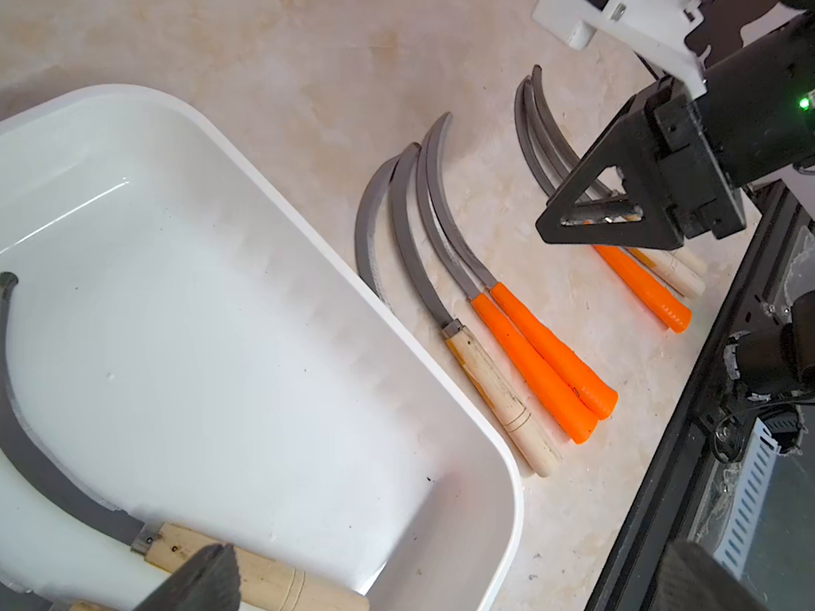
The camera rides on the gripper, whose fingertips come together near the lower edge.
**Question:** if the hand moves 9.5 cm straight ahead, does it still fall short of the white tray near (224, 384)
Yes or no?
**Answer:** yes

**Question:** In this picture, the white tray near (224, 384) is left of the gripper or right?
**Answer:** left

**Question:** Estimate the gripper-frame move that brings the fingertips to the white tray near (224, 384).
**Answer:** left: 14.0 cm, then down: 10.5 cm, then forward: 19.7 cm

